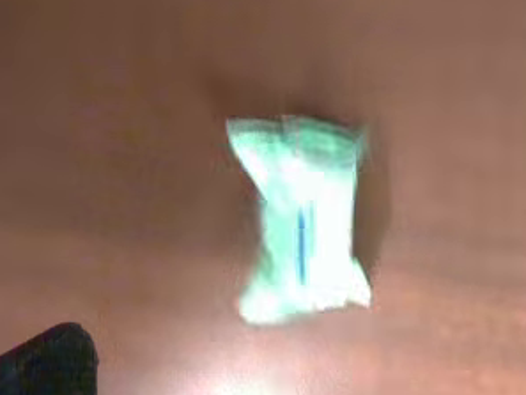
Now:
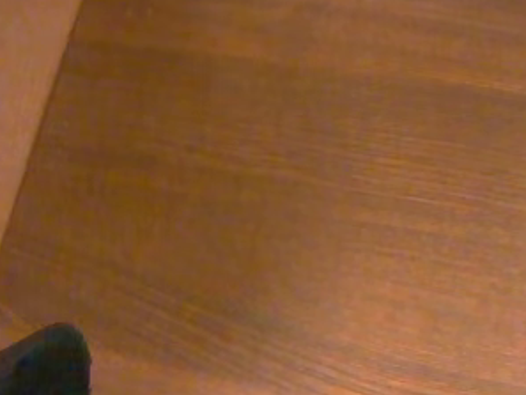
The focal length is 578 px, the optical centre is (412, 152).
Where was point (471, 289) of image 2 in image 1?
[486, 129]
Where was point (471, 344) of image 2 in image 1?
[490, 195]
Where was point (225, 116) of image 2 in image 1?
out of view
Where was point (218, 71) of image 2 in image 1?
out of view
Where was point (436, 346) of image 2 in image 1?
[446, 200]
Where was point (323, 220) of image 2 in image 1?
[287, 58]
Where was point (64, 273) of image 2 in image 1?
out of view
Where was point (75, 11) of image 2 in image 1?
out of view
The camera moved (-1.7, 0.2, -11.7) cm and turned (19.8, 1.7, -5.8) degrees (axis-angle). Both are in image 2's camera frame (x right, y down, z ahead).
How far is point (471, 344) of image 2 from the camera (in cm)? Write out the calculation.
Match in image 1: (490, 195)
Lens distortion: small
Without the rotation = (490, 195) rotated by (-19.8, -1.7, 5.8) degrees = (463, 417)
Parallax in y = 417 - 344 = 73 px
Pixels from centre = 417 - 152 = 265 px
Depth = (focal length × move down - pixels from centre × move ahead) / parallax = (578 × 0.2 - 265 × (-11.7)) / 73 = (115.6 - (-3100.5)) / 73 = 3216.1 / 73 = 44.1 cm
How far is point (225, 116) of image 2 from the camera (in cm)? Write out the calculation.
Match in image 1: out of view, so can't triangulate
Depth ≈ 52.8 cm
